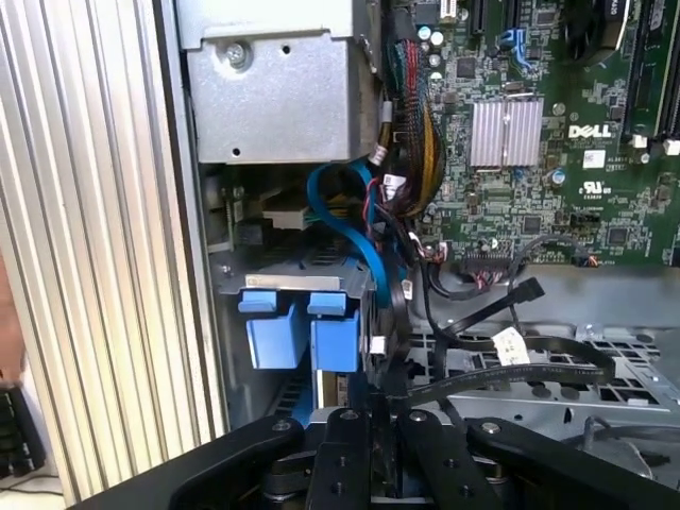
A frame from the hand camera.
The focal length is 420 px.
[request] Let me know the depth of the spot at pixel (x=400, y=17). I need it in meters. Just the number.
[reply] 0.22
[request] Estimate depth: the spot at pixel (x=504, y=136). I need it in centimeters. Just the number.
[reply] 28
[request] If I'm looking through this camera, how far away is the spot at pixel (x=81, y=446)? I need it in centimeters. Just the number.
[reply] 45
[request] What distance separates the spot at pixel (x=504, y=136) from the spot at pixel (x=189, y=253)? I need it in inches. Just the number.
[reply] 8
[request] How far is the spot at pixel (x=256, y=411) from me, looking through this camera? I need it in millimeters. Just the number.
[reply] 259
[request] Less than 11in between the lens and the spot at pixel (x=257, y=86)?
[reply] Yes
